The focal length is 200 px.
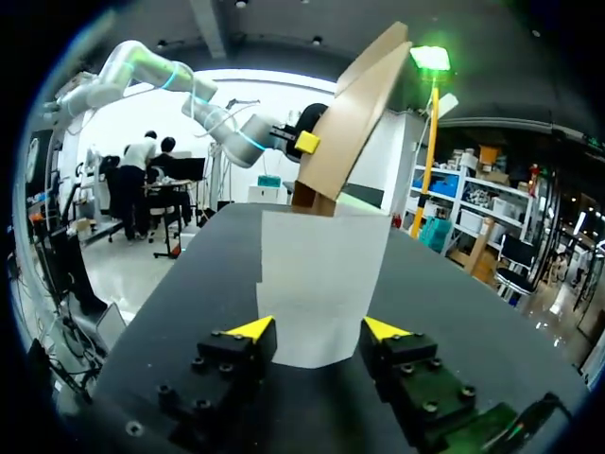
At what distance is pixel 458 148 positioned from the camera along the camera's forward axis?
2.558 metres

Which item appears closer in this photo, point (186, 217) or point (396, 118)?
point (186, 217)

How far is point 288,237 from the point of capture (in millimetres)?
109

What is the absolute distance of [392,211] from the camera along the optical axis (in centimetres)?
356.3

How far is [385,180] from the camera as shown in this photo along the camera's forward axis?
3487 millimetres

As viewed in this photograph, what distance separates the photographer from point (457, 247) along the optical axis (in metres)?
2.502

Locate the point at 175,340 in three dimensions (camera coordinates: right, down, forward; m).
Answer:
(-0.138, 0.094, 0.140)

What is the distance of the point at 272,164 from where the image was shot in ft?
9.263

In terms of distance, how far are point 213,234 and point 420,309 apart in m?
0.436

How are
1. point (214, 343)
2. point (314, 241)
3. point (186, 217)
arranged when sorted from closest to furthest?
point (214, 343), point (314, 241), point (186, 217)

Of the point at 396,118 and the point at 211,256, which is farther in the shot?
the point at 396,118

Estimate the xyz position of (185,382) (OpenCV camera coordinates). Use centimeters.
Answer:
(-4.7, 5.0, 4.6)

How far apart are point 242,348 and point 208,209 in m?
1.879

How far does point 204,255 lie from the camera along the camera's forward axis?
0.309 m

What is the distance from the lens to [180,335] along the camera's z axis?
147mm

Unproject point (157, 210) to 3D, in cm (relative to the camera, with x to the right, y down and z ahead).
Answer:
(-182.4, -37.6, 170.7)

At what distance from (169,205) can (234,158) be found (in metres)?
1.935

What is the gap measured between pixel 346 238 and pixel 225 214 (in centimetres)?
55.9

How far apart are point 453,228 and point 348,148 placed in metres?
2.993

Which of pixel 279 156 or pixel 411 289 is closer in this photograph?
pixel 411 289

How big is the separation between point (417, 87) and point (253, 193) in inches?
130.41

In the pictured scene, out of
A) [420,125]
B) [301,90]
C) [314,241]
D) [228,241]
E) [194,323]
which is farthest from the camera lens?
[420,125]

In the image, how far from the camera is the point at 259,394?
0.382ft
